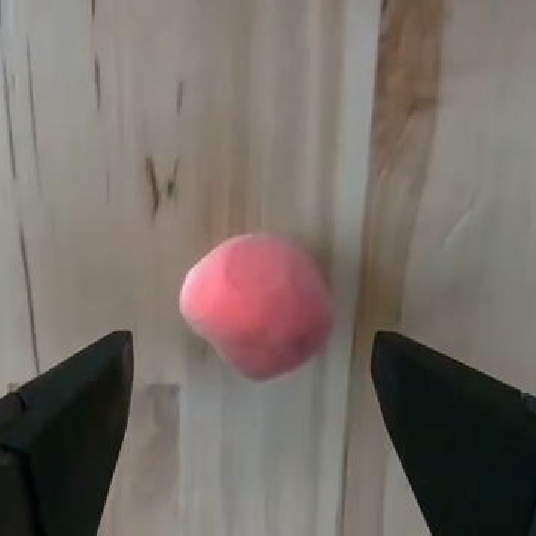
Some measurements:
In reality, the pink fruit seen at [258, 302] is 1.2in wide.
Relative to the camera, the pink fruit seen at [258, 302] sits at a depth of 4.1in.
